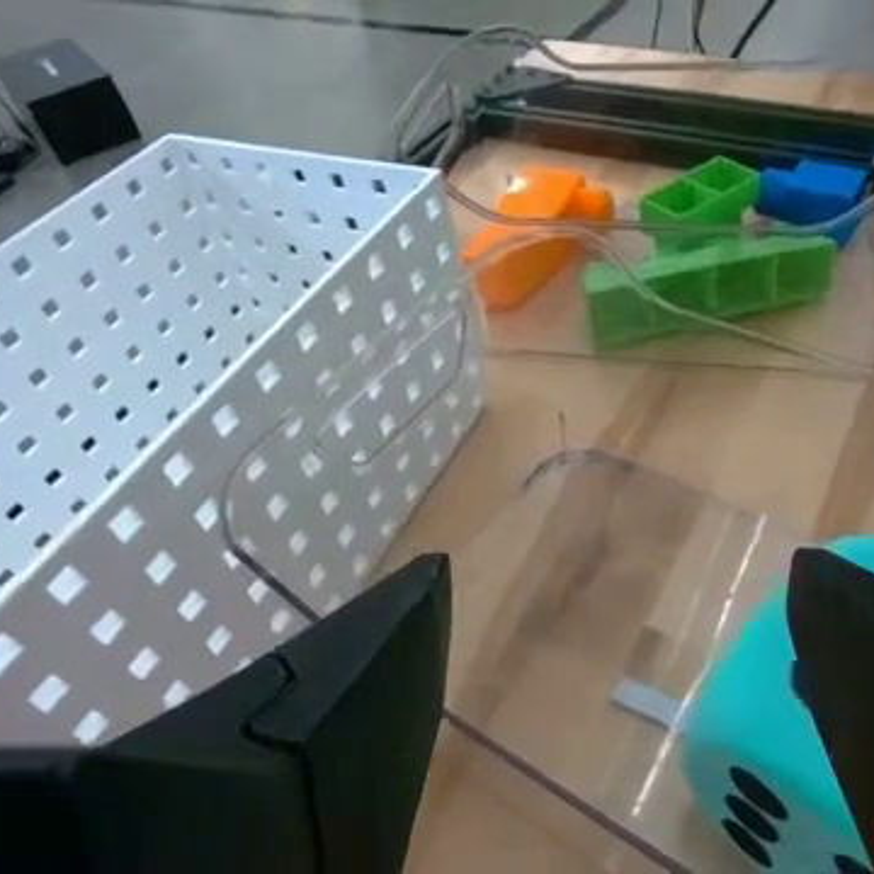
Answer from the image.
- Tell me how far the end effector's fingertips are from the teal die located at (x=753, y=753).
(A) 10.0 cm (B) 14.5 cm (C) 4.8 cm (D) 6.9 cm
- (A) 10.0 cm
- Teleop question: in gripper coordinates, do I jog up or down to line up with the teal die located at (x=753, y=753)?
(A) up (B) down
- (B) down
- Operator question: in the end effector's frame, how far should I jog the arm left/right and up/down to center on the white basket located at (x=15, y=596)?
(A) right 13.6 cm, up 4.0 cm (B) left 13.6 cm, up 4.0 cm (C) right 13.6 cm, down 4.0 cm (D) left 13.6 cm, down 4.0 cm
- (D) left 13.6 cm, down 4.0 cm
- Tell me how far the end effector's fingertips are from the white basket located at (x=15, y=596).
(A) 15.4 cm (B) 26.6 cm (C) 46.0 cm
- (A) 15.4 cm
